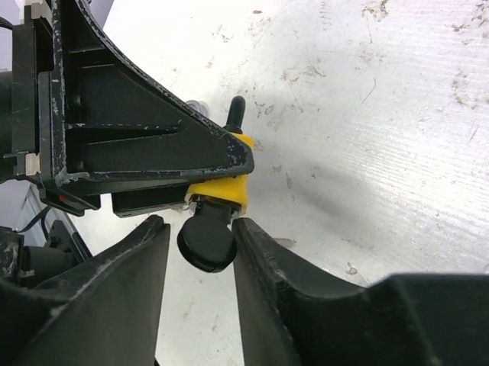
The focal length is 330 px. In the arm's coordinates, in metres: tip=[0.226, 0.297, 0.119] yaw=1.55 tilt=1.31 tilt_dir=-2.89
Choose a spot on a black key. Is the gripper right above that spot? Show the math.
Black key: at (206, 244)
Spot straight below the gripper: (320, 247)
Error right in the picture ≈ 0.015 m (as if seen from straight overhead; perspective puts the point's pixel left of the landing spot)
Error up in the picture ≈ -0.012 m
Picture right, in the arm's axes = (cos(yaw), sin(yaw)) = (cos(1.55), sin(1.55)) = (0.021, 1.000)
Picture up, in the arm's axes = (-sin(yaw), cos(yaw)) = (-1.000, 0.021)
Move = error right * picture right + error up * picture up = 0.015 * (0.021, 1.000) + (-0.012) * (-1.000, 0.021) = (0.012, 0.015) m
Target = tip + move = (0.226, 0.297) + (0.012, 0.015) = (0.238, 0.312) m
Distance to move = sqrt(0.012^2 + 0.015^2) = 0.019 m
Lined up (within 0.02 m)? 0.019 < 0.02, so yes
